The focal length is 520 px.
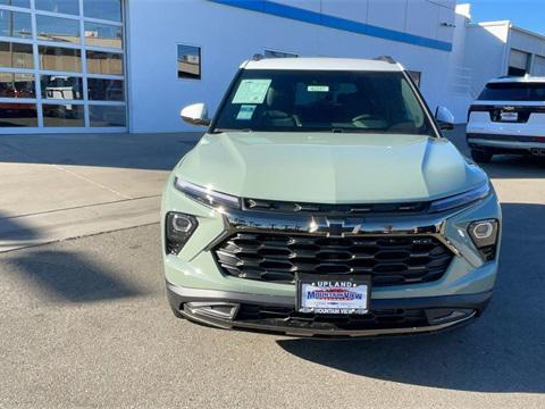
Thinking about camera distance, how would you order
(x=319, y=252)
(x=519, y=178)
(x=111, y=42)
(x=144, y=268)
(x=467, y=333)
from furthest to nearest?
1. (x=111, y=42)
2. (x=519, y=178)
3. (x=144, y=268)
4. (x=467, y=333)
5. (x=319, y=252)

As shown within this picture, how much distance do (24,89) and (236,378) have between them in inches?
451

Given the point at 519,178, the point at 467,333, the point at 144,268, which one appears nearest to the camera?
the point at 467,333

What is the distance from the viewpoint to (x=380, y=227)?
2.52 meters

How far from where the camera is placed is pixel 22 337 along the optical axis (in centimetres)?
330

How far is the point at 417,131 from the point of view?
3902mm

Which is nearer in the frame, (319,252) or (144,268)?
(319,252)

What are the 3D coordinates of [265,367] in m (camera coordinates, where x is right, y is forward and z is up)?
(-0.04, 2.98, -0.94)

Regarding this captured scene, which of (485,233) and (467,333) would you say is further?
(467,333)

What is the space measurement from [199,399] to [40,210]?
4.12 metres

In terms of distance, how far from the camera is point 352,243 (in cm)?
254

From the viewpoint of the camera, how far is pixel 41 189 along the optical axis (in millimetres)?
6951

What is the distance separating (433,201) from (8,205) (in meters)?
5.27

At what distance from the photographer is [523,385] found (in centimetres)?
279

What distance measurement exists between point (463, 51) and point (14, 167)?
25.2 metres

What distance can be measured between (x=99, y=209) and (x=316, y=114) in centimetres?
327

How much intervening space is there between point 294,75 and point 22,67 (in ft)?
32.8

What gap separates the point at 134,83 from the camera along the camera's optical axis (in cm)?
1369

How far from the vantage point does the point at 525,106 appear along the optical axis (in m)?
9.38

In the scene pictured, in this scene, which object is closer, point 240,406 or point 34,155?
point 240,406

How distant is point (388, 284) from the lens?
2574 millimetres

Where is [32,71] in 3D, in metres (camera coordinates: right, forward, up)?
(-5.54, 12.29, 3.08)

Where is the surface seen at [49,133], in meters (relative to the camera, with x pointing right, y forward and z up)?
(-5.29, 12.63, 1.69)
